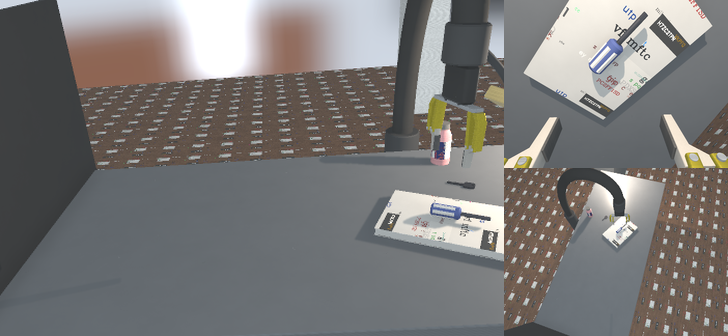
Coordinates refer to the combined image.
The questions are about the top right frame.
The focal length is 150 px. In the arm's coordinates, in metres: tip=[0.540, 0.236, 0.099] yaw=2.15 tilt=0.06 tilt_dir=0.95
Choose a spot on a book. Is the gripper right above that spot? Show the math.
Book: at (637, 57)
Spot straight below the gripper: (610, 64)
Offset right in the image ≈ 0.041 m
Offset up in the image ≈ 0.001 m
Image right, in the arm's axes = (cos(yaw), sin(yaw)) = (cos(2.15), sin(2.15)) = (-0.547, 0.837)
Image up, in the arm's axes = (-sin(yaw), cos(yaw)) = (-0.837, -0.547)
Move = offset right × image right + offset up × image up = 0.041 × (-0.547, 0.837) + 0.001 × (-0.837, -0.547) = (-0.023, 0.034) m
New position = tip + move = (0.540, 0.236) + (-0.023, 0.034) = (0.517, 0.270) m
Distance to move = √((-0.023)² + 0.034²) = 0.041 m
Lined up (within 0.02 m)? 0.041 ≥ 0.02, so no
